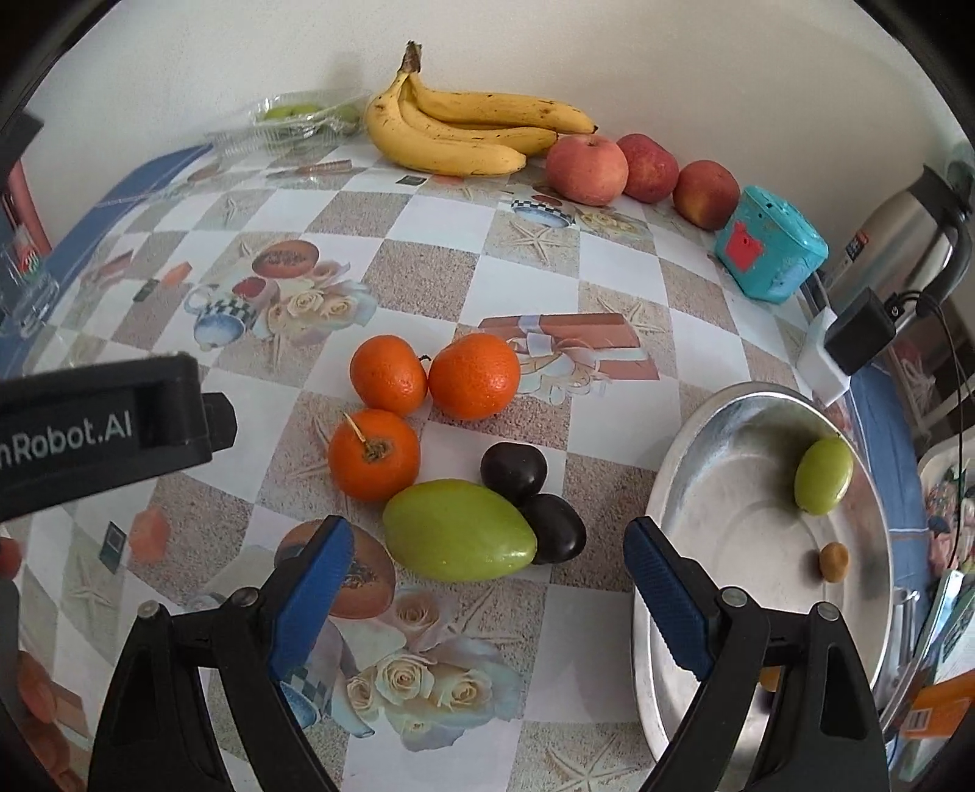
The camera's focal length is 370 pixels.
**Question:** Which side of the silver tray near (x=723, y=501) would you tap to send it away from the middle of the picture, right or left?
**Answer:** Left.

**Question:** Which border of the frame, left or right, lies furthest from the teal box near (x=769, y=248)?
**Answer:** Left.

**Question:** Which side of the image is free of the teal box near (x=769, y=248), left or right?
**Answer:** Left.

